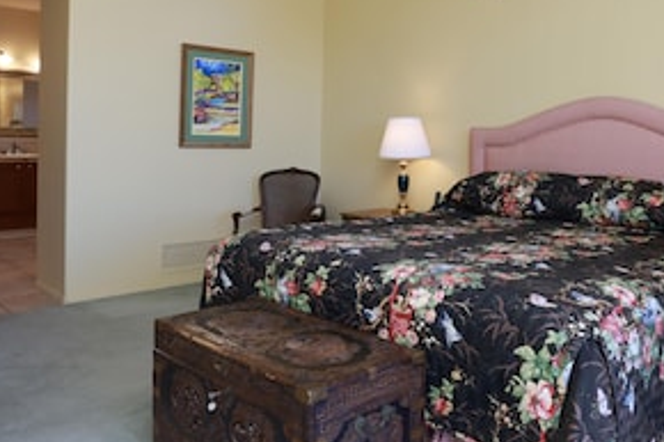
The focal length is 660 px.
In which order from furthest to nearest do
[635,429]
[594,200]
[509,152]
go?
[509,152] → [594,200] → [635,429]

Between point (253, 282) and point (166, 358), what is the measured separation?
0.58m

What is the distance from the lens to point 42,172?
5.15 metres

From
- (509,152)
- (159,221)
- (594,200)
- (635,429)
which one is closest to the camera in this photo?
(635,429)

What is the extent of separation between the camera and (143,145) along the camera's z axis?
5.07m

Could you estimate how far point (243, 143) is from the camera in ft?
18.3

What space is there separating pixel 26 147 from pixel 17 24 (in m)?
1.62

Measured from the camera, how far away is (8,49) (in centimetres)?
907

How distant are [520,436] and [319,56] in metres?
4.54

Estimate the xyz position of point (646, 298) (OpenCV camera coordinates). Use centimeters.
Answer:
(104, 26, 209)

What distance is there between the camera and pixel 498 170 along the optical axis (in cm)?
431

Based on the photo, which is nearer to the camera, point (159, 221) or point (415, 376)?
point (415, 376)

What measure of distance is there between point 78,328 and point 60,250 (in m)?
0.78

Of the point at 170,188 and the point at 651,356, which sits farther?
the point at 170,188

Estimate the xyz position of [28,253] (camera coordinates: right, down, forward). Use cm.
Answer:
(-285, 26, 698)

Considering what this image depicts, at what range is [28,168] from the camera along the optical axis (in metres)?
8.55

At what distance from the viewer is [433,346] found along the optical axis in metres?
2.15

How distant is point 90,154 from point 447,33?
2.67 metres

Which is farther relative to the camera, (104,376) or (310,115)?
(310,115)

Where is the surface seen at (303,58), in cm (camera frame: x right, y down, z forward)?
(-23, -144, 580)

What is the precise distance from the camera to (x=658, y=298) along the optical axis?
7.00 ft

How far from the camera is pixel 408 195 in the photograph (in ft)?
17.2

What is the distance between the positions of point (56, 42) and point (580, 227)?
377 centimetres
